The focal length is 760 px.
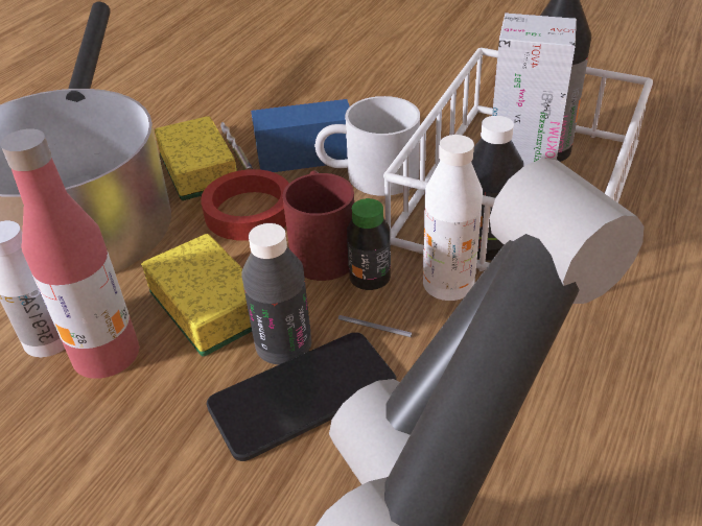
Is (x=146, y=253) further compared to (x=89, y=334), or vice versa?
(x=146, y=253)

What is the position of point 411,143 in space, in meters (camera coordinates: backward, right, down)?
(-0.791, 0.063, -0.125)

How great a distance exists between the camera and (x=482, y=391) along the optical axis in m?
0.368

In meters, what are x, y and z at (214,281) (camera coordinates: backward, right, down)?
(-0.722, -0.128, 0.017)

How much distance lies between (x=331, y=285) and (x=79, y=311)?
0.243 metres

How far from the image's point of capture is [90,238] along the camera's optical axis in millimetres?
612

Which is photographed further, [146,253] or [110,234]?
[146,253]

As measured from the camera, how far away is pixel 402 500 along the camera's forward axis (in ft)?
1.173

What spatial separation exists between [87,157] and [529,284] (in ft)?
2.218

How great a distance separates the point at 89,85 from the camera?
34.48 inches

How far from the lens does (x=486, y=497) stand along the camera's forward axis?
1.911 ft

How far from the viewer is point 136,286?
781 millimetres

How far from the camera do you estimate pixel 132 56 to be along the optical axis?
116.5cm

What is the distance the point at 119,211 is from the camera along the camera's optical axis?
76.2cm

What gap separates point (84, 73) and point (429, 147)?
413mm

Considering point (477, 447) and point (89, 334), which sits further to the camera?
point (89, 334)

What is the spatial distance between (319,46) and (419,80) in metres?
0.188
